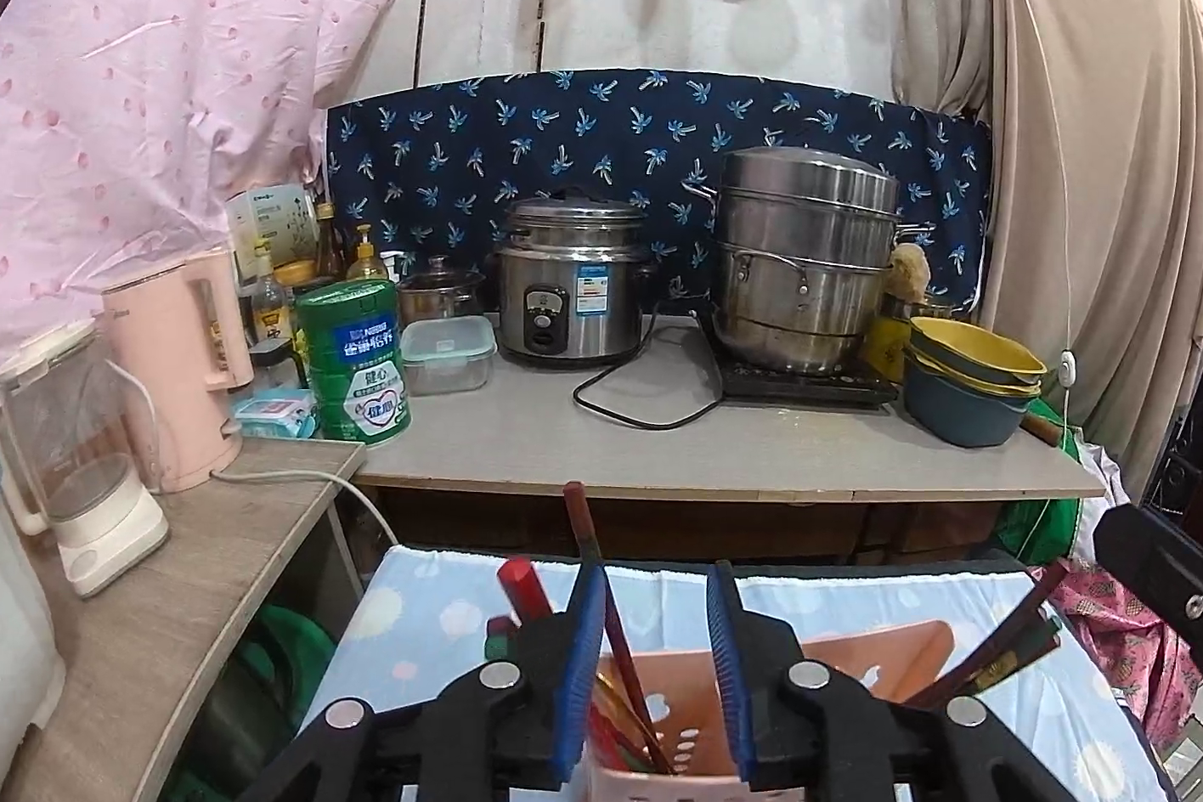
Question: If the arm carries something sideways from the rice cooker to the stacked steel steamer, which direction does it move across the picture, right or left?
(A) right
(B) left
Answer: (A)

Question: Imagine wiping the image blank with a sideways stroke beginning at the left border. Does the stacked steel steamer vanish ahead of the centre point?
(A) no
(B) yes
Answer: (A)

Question: After a horizontal flip of this frame, like a selfie preview, where would the green tin at (x=355, y=363) appear: right or left?
(A) left
(B) right
Answer: (B)

